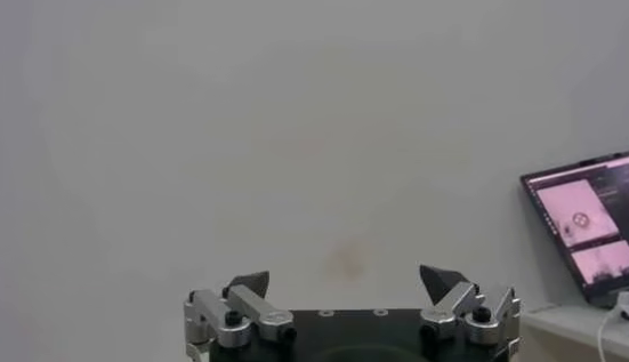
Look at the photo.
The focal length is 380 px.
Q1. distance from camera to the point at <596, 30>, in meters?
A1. approx. 0.826 m

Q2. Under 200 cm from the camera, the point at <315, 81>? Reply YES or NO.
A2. YES

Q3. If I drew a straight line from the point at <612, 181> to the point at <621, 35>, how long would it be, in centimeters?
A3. approx. 35.6 cm

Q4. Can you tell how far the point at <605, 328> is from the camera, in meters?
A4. approx. 0.496 m

